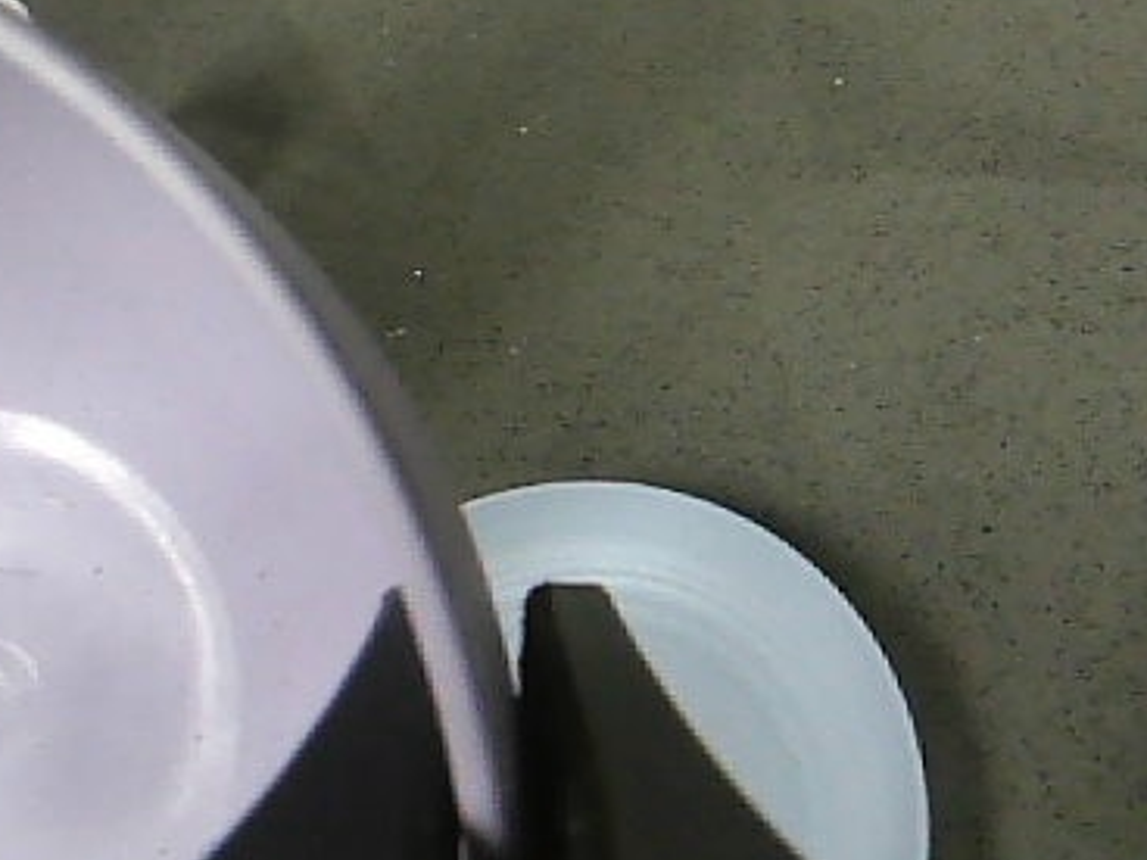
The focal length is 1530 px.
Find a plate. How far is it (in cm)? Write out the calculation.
Pixel: (746, 634)
Endpoints: (496, 494), (928, 805)
Size in the image = sqrt((928 - 496)**2 + (805 - 494)**2) = 532 px
Real size ~ 16.8 cm
Distance = focal length * real size / size in the image = 1530 * 16.8 / 532 = 48.3 cm
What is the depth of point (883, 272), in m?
0.558
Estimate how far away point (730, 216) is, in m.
0.599
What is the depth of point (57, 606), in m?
0.150
